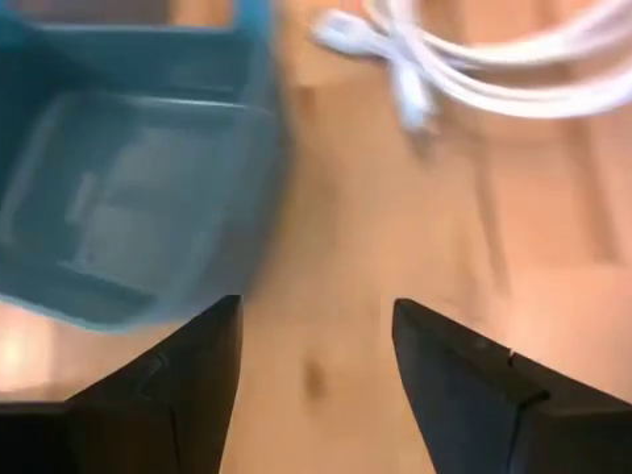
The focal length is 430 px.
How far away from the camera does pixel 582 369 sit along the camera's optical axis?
175mm

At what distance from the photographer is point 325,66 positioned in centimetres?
24.2

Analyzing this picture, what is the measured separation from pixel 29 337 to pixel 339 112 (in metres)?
0.220

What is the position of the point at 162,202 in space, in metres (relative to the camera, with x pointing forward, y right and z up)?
(0.238, -0.088, 0.020)

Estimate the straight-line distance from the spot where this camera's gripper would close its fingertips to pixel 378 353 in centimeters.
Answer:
9.1

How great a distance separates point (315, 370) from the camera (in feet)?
0.639

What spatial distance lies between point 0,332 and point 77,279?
0.068 m

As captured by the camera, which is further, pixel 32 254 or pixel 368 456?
pixel 32 254

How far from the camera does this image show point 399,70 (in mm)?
219

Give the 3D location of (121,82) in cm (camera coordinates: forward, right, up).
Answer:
(25.5, -12.1, 9.6)

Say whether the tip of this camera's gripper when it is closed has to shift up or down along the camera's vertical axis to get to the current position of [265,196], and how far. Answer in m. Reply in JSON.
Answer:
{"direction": "up", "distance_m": 0.041}

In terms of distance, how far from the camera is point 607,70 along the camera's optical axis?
207 mm

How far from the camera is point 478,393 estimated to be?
7.0cm

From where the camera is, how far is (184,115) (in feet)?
0.826

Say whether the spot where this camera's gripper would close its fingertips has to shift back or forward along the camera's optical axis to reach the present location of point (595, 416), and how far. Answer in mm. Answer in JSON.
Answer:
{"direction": "back", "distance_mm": 61}

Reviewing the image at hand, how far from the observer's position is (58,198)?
0.254 meters

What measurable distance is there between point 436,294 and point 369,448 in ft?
0.236

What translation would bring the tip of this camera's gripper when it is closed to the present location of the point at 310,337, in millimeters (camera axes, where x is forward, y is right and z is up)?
(90, -4, -27)

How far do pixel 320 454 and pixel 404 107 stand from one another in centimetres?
16.8

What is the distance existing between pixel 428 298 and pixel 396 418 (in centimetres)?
5.3

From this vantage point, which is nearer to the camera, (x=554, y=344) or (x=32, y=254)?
(x=554, y=344)

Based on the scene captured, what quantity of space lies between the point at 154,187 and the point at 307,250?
101mm

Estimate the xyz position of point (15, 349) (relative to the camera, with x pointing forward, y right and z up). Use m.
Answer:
(0.234, -0.177, -0.066)

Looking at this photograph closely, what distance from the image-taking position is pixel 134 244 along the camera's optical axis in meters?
0.232
